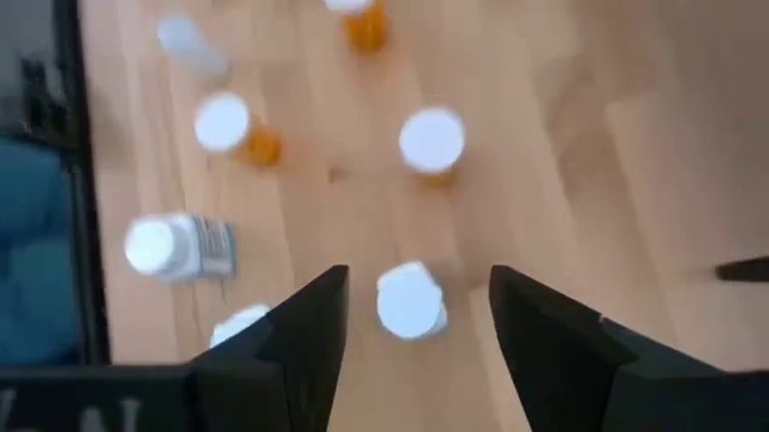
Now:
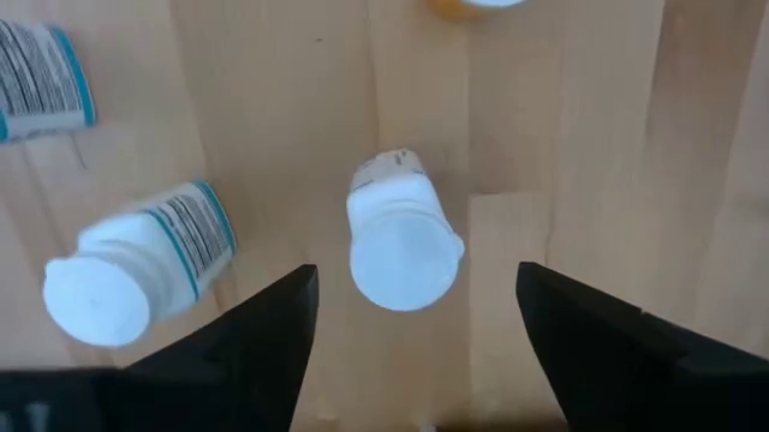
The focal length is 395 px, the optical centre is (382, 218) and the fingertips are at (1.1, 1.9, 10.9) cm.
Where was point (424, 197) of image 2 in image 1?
[418, 271]
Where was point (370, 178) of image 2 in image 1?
[391, 271]
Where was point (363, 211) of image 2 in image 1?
[385, 282]
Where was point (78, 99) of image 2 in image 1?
[230, 258]
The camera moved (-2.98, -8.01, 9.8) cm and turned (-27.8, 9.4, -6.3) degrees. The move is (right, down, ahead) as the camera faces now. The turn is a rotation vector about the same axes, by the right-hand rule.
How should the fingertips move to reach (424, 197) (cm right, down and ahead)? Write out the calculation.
Same point in image 1: (418, 271)
Lens distortion: small
Corrected for the turn = (418, 271) rotated by (27.8, -9.4, 6.3) degrees = (357, 73)
Disparity in y = 73 − 197 = -124 px
Pixels from centre = 73 − 218 = -145 px
Depth = (focal length × move down − pixels from centre × move ahead) / disparity = (395 × (-8.01) − (-145) × 9.8) / (-124) = (-3163.95 − (-1421)) / (-124) = -1742.95 / (-124) = 14.1 cm
Right of the camera = (x − centre x) × depth / focal length = (424 − 382) × 14.1 / 395 = 1.5 cm
Down from the camera = (y − centre y) × depth / focal length = (197 − 218) × 14.1 / 395 = -0.7 cm
Offset = (right, down, depth) − fingertips = (1.5, -0.7, 14.1) − (1.1, 1.9, 10.9) = (0.4, -2.6, 3.2) cm
Between the fingers? no
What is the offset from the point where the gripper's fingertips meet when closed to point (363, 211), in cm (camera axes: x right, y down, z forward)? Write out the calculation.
Same point in image 1: (385, 282)
Lens distortion: small
Corrected for the turn = (385, 282) rotated by (27.8, -9.4, 6.3) degrees = (321, 81)
Disparity in y = 81 − 211 = -130 px
Pixels from centre = 81 − 218 = -137 px
Depth = (focal length × move down − pixels from centre × move ahead) / disparity = (395 × (-8.01) − (-137) × 9.8) / (-130) = (-3163.95 − (-1342.6)) / (-130) = -1821.35 / (-130) = 14.0 cm
Right of the camera = (x − centre x) × depth / focal length = (363 − 382) × 14.0 / 395 = -0.7 cm
Down from the camera = (y − centre y) × depth / focal length = (211 − 218) × 14.0 / 395 = -0.2 cm
Offset = (right, down, depth) − fingertips = (-0.7, -0.2, 14.0) − (1.1, 1.9, 10.9) = (-1.8, -2.1, 3.1) cm
Between the fingers? no
